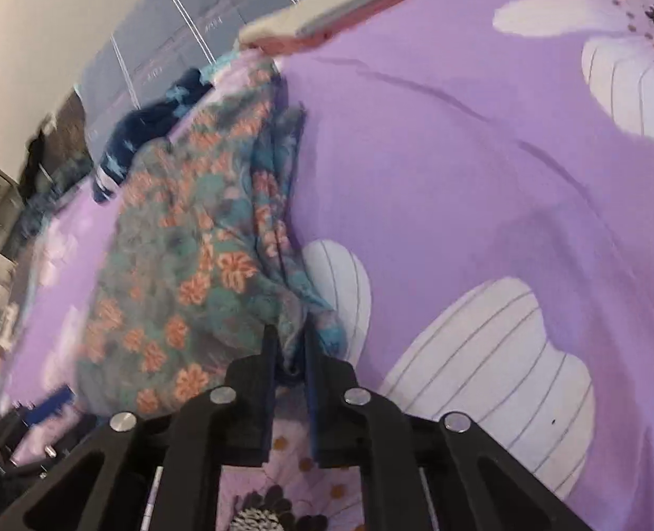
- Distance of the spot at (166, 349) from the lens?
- 149 millimetres
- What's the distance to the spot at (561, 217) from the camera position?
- 84 millimetres
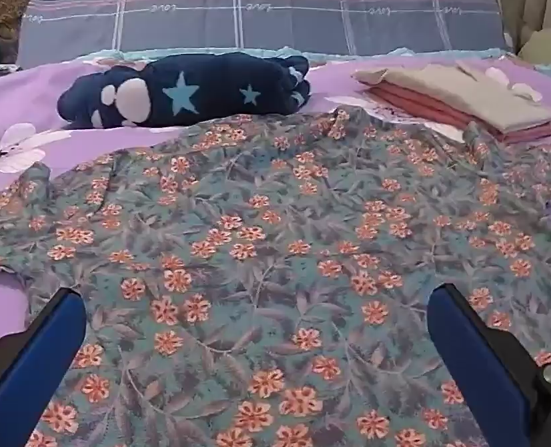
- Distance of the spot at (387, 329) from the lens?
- 253 millimetres
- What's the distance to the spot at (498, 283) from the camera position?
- 280 millimetres
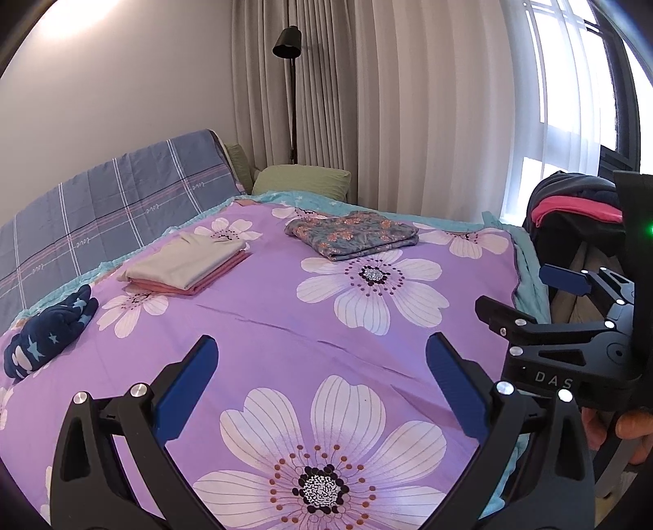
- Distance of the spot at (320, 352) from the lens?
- 281 millimetres
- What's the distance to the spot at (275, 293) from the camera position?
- 378 millimetres
